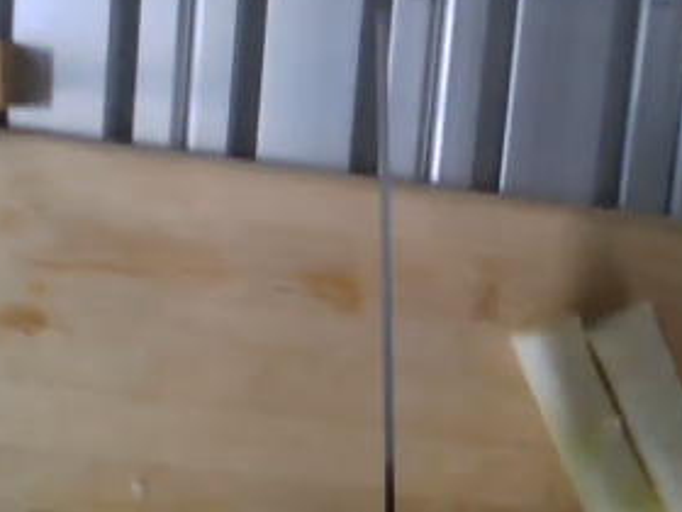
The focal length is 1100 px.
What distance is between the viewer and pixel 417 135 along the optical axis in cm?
30.9

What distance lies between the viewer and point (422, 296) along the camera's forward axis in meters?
0.299

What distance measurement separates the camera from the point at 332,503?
0.309 m

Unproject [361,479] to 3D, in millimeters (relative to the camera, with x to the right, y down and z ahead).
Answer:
(6, 62, 308)

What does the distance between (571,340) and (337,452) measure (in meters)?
0.073

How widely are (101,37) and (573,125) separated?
0.443 ft

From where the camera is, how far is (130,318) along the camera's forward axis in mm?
305

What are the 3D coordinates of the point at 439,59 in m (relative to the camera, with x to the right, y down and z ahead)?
(0.028, -0.056, 0.310)

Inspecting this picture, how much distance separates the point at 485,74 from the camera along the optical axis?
1.018 feet

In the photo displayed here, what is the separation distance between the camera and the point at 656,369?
0.285 metres

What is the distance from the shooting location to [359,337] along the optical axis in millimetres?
302

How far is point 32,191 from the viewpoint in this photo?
303 millimetres

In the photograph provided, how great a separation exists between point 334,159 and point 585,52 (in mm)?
77

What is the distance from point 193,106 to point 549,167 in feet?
0.334

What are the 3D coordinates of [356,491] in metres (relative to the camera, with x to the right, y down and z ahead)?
(0.005, 0.066, 0.308)

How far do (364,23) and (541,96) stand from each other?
0.055 meters

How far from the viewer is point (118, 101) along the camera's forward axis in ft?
1.025

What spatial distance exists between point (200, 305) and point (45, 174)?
5.5cm
